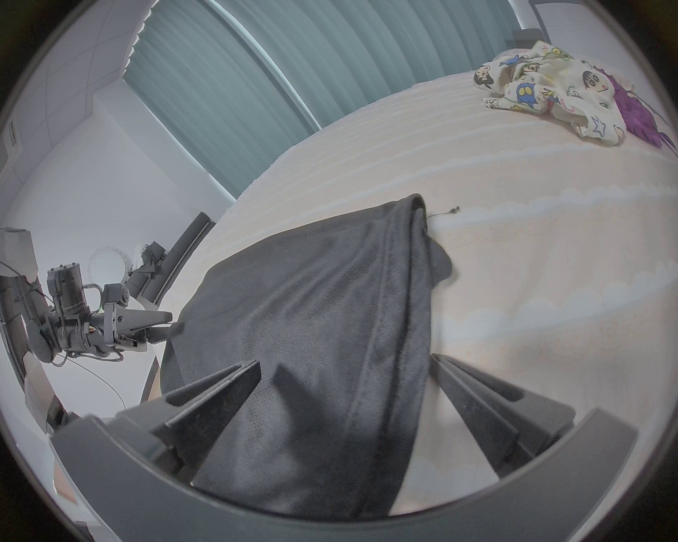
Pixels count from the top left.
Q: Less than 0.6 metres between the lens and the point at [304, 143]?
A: No.
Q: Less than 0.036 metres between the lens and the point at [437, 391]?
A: No.
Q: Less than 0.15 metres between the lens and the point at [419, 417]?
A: Yes.
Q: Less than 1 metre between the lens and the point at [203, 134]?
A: No.
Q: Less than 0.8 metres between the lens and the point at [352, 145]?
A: Yes.
